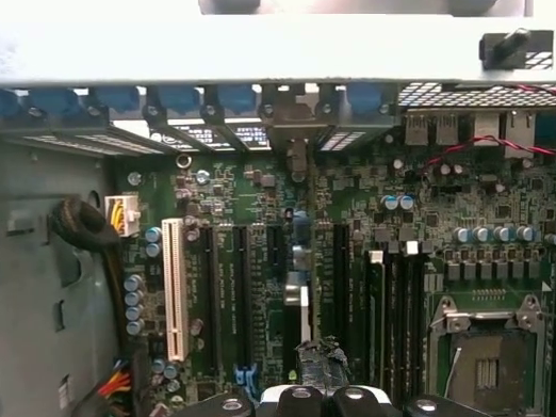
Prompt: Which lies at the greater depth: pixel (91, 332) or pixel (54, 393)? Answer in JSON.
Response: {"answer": "pixel (91, 332)"}

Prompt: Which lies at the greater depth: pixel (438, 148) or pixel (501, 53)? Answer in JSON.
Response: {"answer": "pixel (438, 148)"}

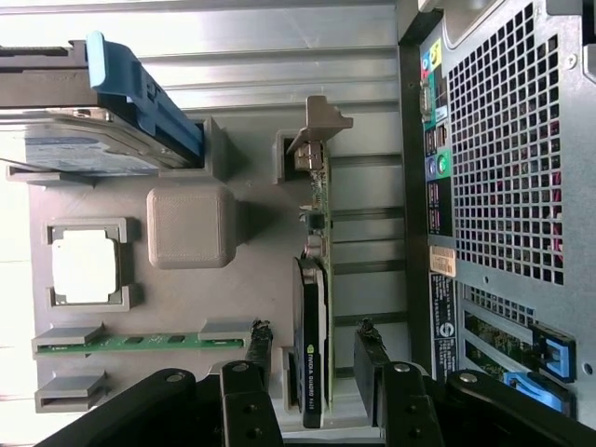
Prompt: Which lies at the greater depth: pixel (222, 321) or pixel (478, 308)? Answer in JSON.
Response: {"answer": "pixel (222, 321)"}

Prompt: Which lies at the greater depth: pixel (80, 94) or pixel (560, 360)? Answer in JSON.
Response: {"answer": "pixel (560, 360)"}

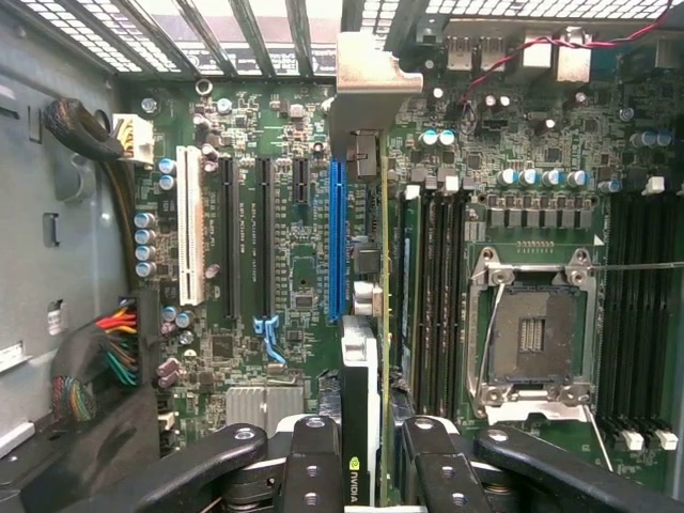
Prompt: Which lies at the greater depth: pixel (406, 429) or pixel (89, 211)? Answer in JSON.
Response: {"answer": "pixel (89, 211)"}

